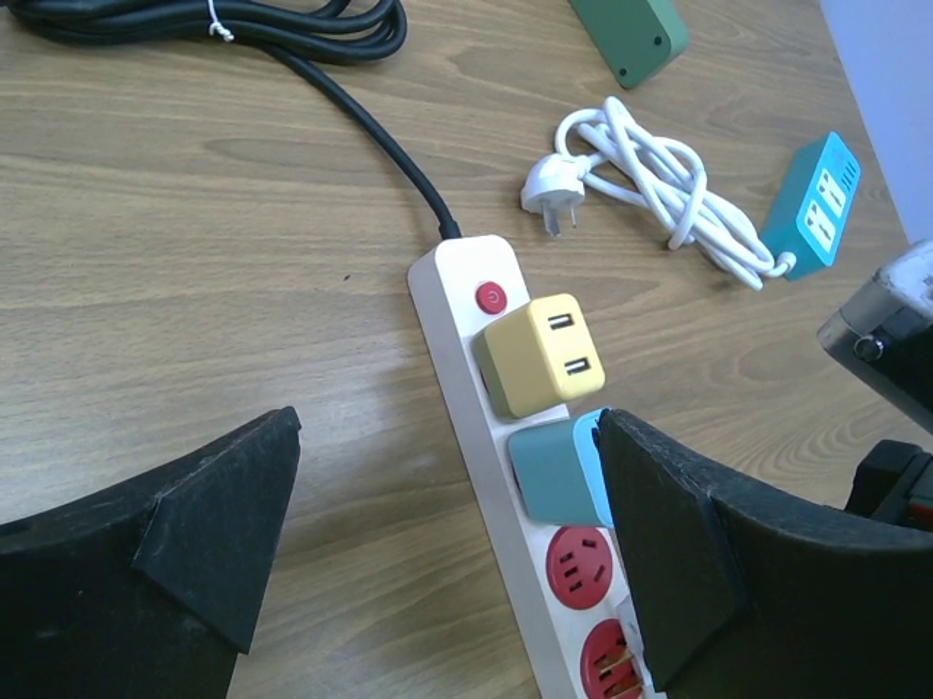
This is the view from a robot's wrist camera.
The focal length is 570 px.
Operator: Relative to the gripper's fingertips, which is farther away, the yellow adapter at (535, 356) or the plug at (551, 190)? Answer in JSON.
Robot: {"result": "plug"}
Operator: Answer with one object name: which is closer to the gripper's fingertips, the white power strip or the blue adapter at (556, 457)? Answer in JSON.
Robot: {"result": "blue adapter"}
